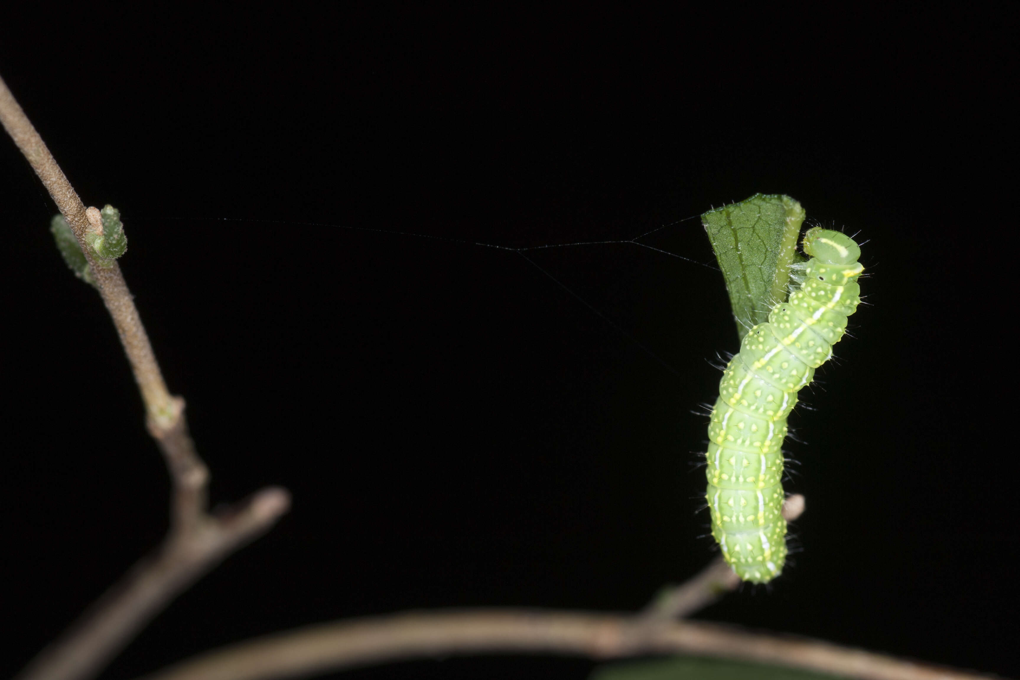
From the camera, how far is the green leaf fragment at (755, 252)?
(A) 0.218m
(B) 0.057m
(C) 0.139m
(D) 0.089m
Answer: (D) 0.089m
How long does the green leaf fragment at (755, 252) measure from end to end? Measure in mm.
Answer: 10mm
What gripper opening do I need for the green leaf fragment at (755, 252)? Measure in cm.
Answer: 0.6cm
